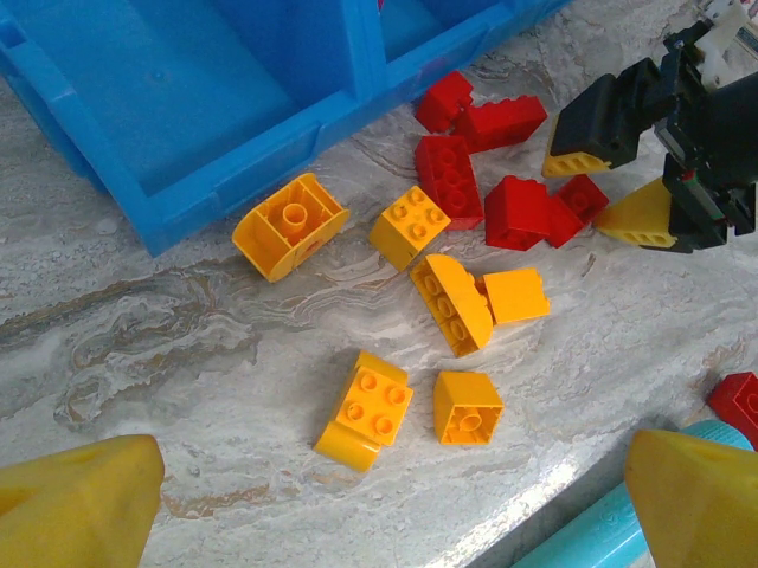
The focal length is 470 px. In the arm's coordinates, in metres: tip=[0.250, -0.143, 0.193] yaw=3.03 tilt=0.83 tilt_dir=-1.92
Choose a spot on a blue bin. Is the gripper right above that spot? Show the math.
Blue bin: at (187, 105)
Spot straight below the gripper: (310, 458)
Error right in the image ≈ -0.093 m
Error up in the image ≈ 0.213 m
Image right, in the arm's axes = (cos(yaw), sin(yaw)) = (cos(3.03), sin(3.03)) = (-0.994, 0.111)
Image up, in the arm's axes = (-sin(yaw), cos(yaw)) = (-0.111, -0.994)
Move = error right × image right + error up × image up = -0.093 × (-0.994, 0.111) + 0.213 × (-0.111, -0.994) = (0.069, -0.222) m
New position = tip + move = (0.250, -0.143) + (0.069, -0.222) = (0.319, -0.365) m
Length of the move = √(0.069² + (-0.222)²) = 0.232 m
Lined up (within 0.02 m)? 0.232 ≥ 0.02, so no
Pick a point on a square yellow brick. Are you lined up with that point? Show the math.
Square yellow brick: at (411, 221)
Spot straight below the gripper: (310, 458)
Error right in the image ≈ 0.048 m
Error up in the image ≈ 0.132 m
Image right, in the arm's axes = (cos(yaw), sin(yaw)) = (cos(3.03), sin(3.03)) = (-0.994, 0.111)
Image up, in the arm's axes = (-sin(yaw), cos(yaw)) = (-0.111, -0.994)
Move = error right × image right + error up × image up = 0.048 × (-0.994, 0.111) + 0.132 × (-0.111, -0.994) = (-0.062, -0.126) m
New position = tip + move = (0.250, -0.143) + (-0.062, -0.126) = (0.188, -0.269) m
Length of the move = √((-0.062)² + (-0.126)²) = 0.140 m
Lined up (within 0.02 m)? 0.140 ≥ 0.02, so no
